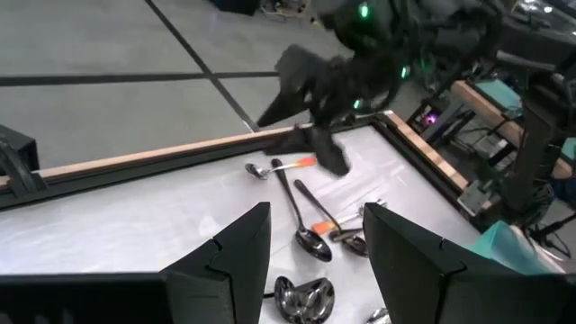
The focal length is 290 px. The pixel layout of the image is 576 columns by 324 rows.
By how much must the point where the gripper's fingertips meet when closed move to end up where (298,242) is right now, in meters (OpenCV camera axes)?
(0.000, 0.090, 0.300)

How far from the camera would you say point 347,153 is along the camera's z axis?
0.63 m

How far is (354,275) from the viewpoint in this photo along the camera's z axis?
41.3 centimetres

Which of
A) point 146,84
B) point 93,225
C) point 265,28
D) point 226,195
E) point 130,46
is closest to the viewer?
point 93,225

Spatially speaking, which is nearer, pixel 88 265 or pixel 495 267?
pixel 495 267

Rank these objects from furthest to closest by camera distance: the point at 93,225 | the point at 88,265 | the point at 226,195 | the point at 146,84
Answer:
the point at 146,84, the point at 226,195, the point at 93,225, the point at 88,265

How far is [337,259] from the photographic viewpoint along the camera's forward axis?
0.42 metres

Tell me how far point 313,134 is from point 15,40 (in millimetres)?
2096

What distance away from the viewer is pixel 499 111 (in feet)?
5.50

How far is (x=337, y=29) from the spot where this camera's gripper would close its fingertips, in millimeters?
222

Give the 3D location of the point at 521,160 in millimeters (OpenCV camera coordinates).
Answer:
(419, -8, 524)

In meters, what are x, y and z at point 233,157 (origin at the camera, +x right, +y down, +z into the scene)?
(-0.092, -0.011, 0.466)

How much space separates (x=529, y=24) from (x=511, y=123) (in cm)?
161.9

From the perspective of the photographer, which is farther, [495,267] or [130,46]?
[130,46]

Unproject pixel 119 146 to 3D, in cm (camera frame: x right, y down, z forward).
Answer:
(-84.0, -9.1, 141.7)

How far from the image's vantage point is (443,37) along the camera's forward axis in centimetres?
27.1

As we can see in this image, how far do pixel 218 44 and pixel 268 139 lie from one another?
2330 mm

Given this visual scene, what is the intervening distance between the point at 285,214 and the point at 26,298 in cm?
40.5

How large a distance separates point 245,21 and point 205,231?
128.29 inches

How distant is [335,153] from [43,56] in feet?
6.56

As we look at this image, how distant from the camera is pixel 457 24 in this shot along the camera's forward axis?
271 millimetres

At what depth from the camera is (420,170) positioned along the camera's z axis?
720 millimetres

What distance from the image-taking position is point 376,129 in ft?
2.54

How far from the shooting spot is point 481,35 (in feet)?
0.90

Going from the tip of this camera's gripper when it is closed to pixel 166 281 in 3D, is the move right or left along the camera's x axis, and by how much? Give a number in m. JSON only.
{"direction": "left", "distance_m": 0.025}

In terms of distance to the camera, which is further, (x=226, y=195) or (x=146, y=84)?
(x=146, y=84)

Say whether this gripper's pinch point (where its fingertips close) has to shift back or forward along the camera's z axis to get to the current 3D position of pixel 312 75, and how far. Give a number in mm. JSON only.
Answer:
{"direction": "forward", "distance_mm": 181}
